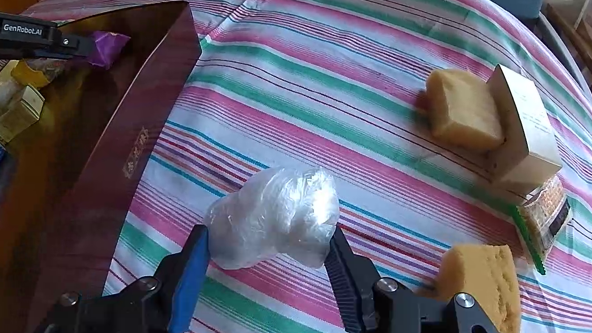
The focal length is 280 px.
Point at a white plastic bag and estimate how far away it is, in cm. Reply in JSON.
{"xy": [284, 209], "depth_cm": 11.2}
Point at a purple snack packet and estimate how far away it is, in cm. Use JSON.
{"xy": [107, 42], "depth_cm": 22.2}
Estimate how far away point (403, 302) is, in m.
0.065
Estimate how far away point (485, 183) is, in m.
0.165
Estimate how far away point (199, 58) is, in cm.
24.6
